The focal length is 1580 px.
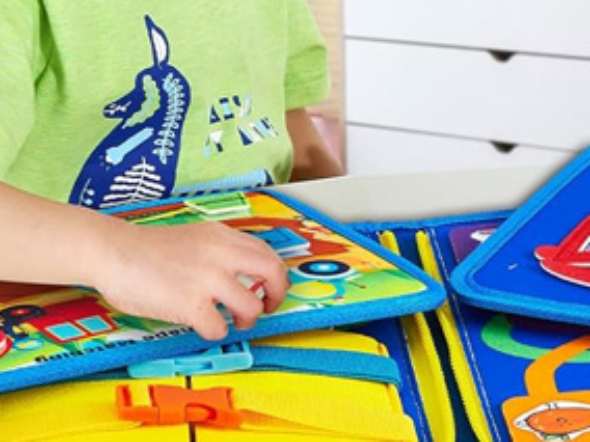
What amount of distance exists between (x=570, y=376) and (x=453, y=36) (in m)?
2.22

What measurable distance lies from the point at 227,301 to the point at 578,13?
2.09m

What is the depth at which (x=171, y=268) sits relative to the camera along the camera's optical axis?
1.84 ft

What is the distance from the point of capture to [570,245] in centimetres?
65

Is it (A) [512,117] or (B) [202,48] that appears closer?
(B) [202,48]

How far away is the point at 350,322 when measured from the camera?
57 cm

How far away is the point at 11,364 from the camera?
53 cm

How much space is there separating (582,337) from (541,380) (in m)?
0.05

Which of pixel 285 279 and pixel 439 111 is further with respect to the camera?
pixel 439 111

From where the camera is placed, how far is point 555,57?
8.53ft

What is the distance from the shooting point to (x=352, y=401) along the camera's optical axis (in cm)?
51

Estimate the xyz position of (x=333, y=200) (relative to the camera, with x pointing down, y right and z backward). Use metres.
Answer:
(-0.01, 0.02, -0.80)

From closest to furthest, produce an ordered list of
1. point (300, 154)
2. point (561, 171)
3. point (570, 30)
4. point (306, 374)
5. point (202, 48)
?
point (306, 374) → point (561, 171) → point (202, 48) → point (300, 154) → point (570, 30)

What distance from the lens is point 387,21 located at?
2.82 m

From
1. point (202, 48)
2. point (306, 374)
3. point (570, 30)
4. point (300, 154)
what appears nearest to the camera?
point (306, 374)

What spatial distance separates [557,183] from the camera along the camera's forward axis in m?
0.74

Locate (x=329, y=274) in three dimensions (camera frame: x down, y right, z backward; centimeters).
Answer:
(2, 1, -62)

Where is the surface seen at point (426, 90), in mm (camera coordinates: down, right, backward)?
(-232, 234, -2798)

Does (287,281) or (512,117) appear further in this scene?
(512,117)

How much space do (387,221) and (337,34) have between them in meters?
2.23

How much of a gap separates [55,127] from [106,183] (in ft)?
0.14

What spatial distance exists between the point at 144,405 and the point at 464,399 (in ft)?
0.35

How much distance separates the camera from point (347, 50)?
289 centimetres
